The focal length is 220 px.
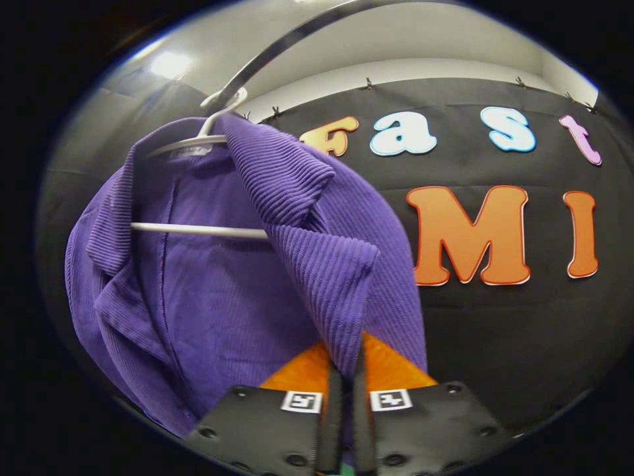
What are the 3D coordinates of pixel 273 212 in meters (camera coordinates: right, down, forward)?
(-0.027, -0.017, 0.127)

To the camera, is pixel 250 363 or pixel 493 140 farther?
pixel 493 140

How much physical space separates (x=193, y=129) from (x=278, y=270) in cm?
19.5

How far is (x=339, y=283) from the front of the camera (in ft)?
0.36

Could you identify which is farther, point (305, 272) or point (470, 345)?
point (470, 345)

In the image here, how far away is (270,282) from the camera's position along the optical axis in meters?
0.15

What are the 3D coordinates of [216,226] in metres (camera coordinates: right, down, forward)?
(-0.088, -0.012, 0.173)

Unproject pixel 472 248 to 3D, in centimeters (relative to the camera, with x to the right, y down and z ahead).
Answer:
(40.8, 2.9, 45.2)

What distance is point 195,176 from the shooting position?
7.17 inches

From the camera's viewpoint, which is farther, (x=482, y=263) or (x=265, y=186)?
(x=482, y=263)

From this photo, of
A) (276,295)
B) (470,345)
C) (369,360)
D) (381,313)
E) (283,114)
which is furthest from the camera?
(283,114)

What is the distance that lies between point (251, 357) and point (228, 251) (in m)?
0.10

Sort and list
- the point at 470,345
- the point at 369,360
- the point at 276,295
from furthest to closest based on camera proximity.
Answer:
the point at 470,345 → the point at 276,295 → the point at 369,360

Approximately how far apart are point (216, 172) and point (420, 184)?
1.867 feet

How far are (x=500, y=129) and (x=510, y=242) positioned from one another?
435 mm

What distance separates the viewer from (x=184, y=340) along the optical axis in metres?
0.16

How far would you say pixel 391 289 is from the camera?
0.12m

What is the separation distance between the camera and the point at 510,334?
34.2 centimetres

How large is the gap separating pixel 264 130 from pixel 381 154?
0.62m

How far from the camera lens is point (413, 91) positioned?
24.46 inches

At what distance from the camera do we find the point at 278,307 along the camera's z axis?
5.76 inches

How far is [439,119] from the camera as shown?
54.8 centimetres

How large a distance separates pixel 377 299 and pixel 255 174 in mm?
120
